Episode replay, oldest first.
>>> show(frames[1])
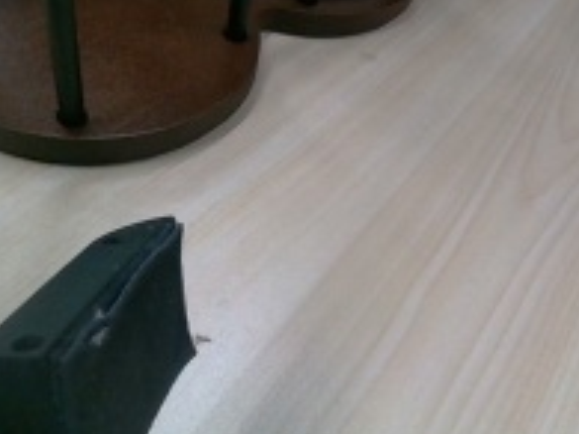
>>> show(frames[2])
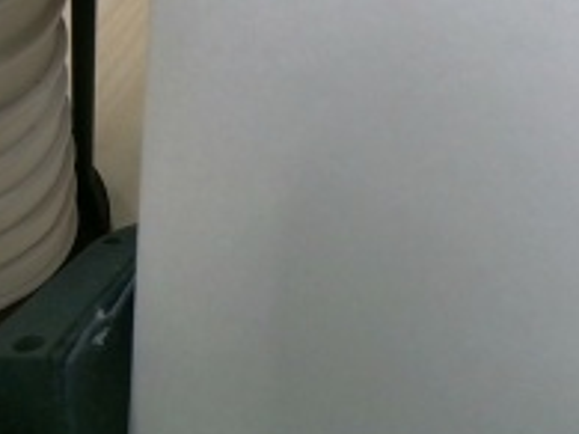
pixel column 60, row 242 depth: 8.3in.
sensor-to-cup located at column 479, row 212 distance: 2.0in.
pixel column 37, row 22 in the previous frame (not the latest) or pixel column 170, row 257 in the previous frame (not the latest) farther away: Pixel column 37, row 22 in the previous frame (not the latest).
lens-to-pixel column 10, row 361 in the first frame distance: 2.6in.
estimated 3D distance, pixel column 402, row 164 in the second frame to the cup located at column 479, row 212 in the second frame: 0.3in.
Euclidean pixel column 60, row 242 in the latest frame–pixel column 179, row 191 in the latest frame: 6.3in.
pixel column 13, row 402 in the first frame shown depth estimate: 2.6in.
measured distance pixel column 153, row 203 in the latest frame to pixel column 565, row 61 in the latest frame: 1.7in.
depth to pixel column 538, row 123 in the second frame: 2.0in.
